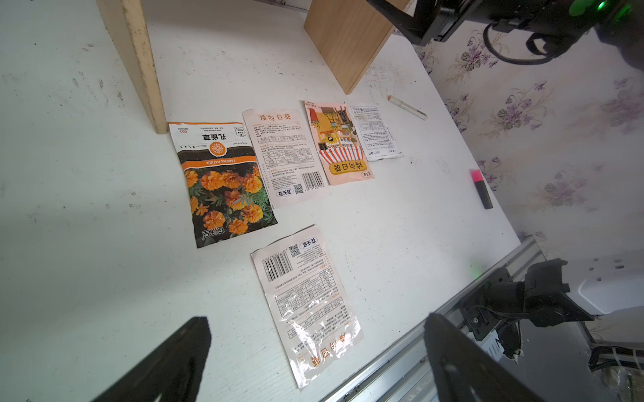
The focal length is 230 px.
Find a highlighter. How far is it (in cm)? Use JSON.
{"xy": [482, 188], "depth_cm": 61.7}
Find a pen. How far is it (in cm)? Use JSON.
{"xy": [408, 108], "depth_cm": 60.9}
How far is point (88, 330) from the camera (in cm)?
22.4
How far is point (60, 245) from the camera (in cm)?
23.6
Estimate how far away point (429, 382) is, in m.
0.359
